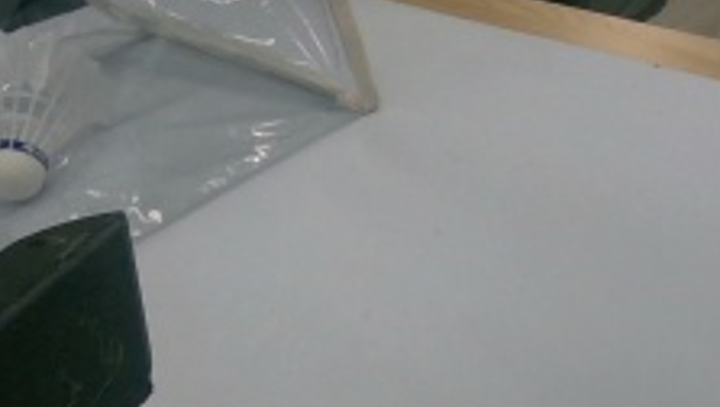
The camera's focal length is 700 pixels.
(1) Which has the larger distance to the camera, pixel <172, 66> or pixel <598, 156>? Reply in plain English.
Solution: Of pixel <172, 66> and pixel <598, 156>, the one farther from the camera is pixel <172, 66>.
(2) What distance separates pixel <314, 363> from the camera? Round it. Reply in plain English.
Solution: The picture puts pixel <314, 363> at a depth of 10 in.
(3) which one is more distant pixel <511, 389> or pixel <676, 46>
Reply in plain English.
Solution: Measured from the camera, the farther of pixel <511, 389> and pixel <676, 46> is pixel <676, 46>.
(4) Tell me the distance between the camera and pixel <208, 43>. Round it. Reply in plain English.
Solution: The depth of pixel <208, 43> is 18 in.
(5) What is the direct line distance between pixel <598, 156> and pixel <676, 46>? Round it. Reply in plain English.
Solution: The vector from pixel <598, 156> to pixel <676, 46> has a length of 7 in.
